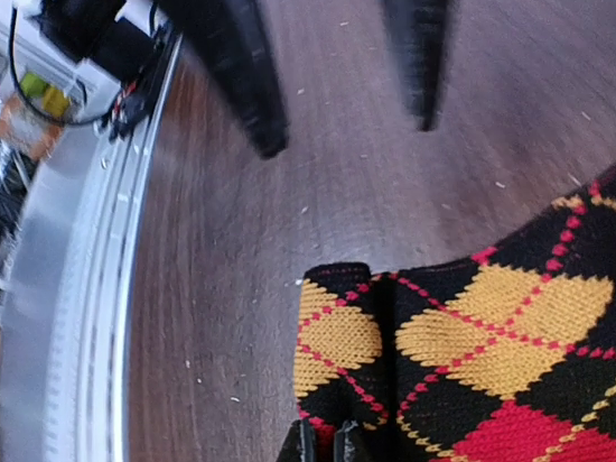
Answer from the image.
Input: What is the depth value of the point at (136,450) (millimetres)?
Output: I'd say 152 mm.
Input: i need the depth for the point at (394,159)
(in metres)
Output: Depth: 0.128 m.
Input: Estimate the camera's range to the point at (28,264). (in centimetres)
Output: Maybe 42.9 cm.
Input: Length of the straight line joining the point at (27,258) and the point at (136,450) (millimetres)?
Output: My estimate is 445 mm.
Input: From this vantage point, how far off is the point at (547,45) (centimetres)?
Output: I'd estimate 10.6 cm.
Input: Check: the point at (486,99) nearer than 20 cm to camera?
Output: Yes.
